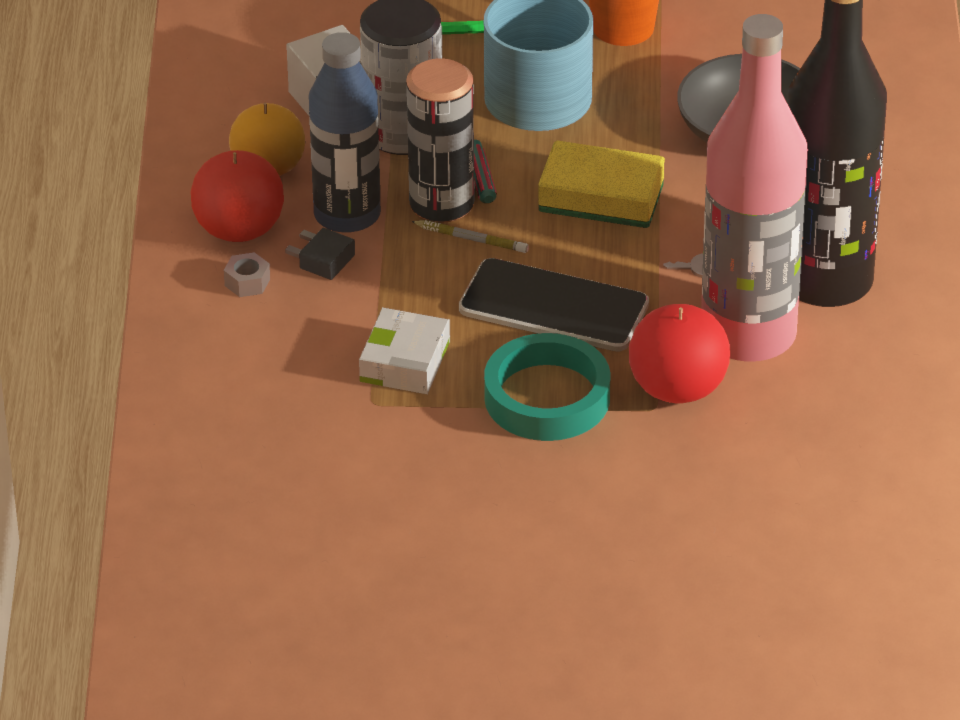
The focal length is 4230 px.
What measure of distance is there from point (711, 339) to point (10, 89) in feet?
5.524

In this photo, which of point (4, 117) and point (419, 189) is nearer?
point (419, 189)

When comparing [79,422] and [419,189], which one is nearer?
[419,189]

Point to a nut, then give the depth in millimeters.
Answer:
(247, 274), 3390 millimeters

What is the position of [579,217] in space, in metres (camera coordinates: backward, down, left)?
(-3.438, -0.116, -0.081)

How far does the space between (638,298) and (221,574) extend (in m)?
0.436

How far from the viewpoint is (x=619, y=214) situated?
11.237ft

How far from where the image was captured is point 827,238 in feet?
10.855

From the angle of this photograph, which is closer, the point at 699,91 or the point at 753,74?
the point at 753,74

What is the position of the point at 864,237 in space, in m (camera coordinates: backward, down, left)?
(-3.320, -0.096, -0.302)

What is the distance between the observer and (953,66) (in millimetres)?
3584

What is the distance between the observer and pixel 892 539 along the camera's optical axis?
124.46 inches

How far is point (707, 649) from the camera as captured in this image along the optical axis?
121.18 inches

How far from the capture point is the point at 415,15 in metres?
3.441

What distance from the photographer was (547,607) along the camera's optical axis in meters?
3.111

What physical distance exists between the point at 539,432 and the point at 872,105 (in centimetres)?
35.7

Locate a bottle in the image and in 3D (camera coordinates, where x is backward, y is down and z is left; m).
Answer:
[755, 205], at (-3.203, -0.117, -0.209)

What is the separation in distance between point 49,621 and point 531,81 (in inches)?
36.20

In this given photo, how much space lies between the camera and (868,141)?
325.3 cm
